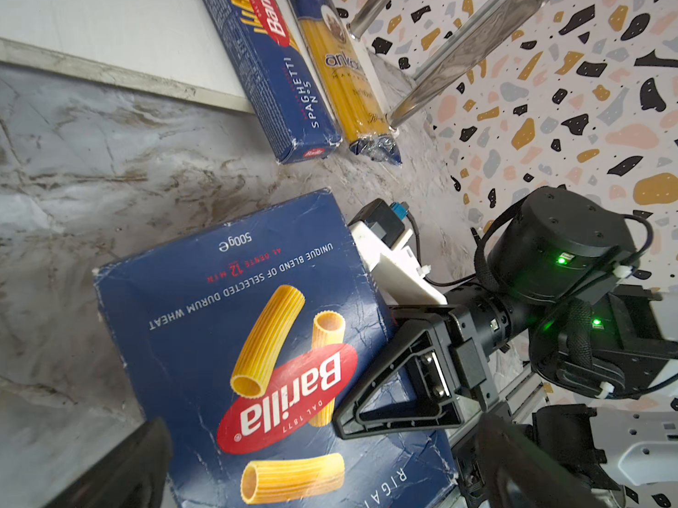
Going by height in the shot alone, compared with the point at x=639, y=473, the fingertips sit higher.
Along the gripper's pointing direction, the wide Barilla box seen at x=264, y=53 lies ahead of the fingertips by 27 centimetres.
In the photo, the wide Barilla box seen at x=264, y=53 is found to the left of the gripper.
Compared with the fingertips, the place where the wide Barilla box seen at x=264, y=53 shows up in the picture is higher.
